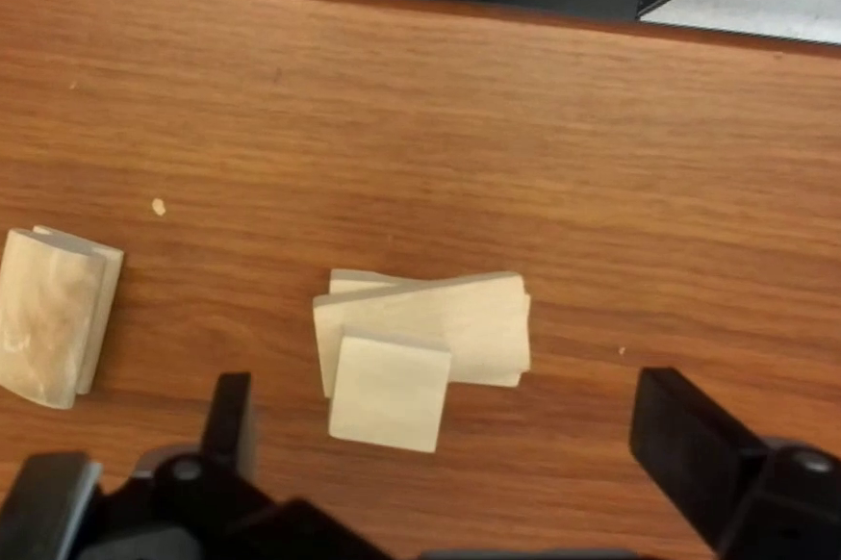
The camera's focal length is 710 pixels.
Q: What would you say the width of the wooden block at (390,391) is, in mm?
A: About 34 millimetres, judging by the image.
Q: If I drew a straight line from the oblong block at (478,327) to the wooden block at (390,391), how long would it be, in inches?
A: They're about 1.4 inches apart.
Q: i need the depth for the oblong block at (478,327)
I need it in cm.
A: The oblong block at (478,327) sits about 22.1 centimetres away.
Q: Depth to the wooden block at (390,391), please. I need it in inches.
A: Close to 8.5 inches.
